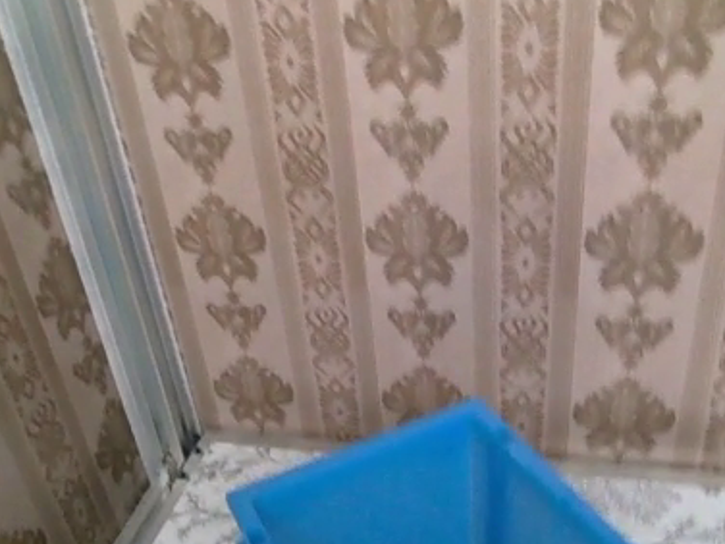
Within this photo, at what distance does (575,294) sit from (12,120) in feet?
1.217

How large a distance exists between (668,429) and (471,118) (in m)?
0.261

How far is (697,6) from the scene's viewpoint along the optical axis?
1.324ft

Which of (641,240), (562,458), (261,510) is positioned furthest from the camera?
(562,458)

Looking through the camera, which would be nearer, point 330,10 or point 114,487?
point 330,10

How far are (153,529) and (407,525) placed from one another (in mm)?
198

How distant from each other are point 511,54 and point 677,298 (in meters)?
0.185

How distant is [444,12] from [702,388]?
0.298 metres

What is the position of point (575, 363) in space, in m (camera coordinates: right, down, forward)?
(0.147, 0.064, 0.520)

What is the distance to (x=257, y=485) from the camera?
383 millimetres

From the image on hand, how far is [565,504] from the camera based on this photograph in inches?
13.77

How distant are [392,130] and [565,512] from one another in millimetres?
247

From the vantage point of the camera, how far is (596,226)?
18.54 inches

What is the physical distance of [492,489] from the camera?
41.7cm

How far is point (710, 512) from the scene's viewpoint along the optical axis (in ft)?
1.566

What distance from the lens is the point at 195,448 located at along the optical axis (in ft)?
1.975

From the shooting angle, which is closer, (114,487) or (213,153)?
(213,153)

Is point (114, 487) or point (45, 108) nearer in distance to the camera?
point (45, 108)

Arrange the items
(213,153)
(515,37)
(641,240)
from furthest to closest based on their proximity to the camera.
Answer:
(213,153)
(641,240)
(515,37)

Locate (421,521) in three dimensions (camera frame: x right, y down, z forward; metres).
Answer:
(0.034, 0.146, 0.430)

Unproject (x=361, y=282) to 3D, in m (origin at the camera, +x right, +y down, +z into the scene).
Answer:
(-0.001, 0.008, 0.529)

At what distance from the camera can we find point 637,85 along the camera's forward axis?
0.428 metres

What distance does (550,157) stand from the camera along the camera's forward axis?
458 mm
